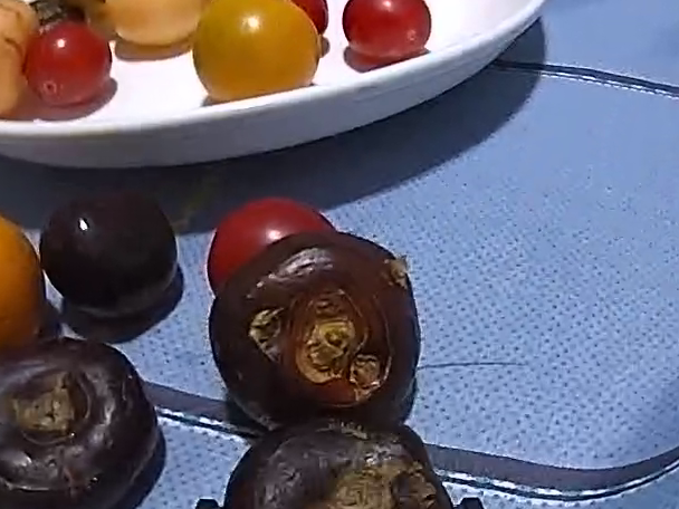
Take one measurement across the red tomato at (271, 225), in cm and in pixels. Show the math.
True size ≈ 2.5 cm
Edge pixels: (207, 260), (309, 206)
Apparent size = √((309 − 207)² + (260 − 206)²) = 115 px
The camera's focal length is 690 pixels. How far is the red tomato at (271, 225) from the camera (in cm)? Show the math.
Distance = focal length × true size / apparent size = 690 × 2.5 / 115 = 15.0 cm
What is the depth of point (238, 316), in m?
0.127
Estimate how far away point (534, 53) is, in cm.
23.6
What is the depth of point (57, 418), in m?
0.127
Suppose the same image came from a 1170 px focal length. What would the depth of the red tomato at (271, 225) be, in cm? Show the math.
Distance = focal length × true size / apparent size = 1170 × 2.5 / 115 = 25.4 cm
